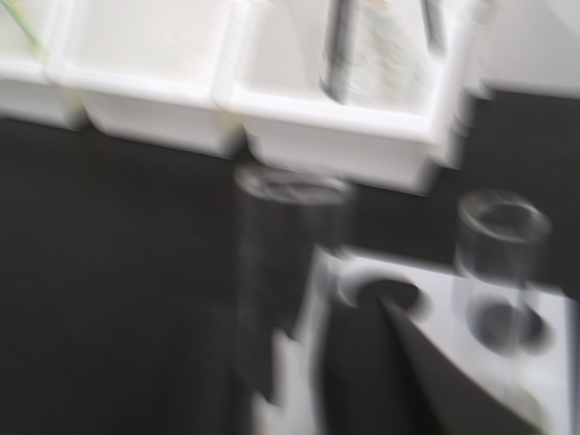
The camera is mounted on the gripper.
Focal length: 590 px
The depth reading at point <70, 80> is 46.6 centimeters.
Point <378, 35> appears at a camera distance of 44.8 centimeters.
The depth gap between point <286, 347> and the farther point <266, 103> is 29.7 centimeters.
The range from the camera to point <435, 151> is 41.7 centimeters.
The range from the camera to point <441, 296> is 18.2 centimeters.
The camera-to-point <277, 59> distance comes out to 45.2 centimeters.
